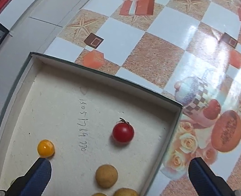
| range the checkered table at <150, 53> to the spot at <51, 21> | 113.9cm |
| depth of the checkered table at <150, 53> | 21.3cm |
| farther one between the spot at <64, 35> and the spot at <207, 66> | The spot at <64, 35> |
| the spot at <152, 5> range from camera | 23.6cm |
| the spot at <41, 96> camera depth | 21.6cm |
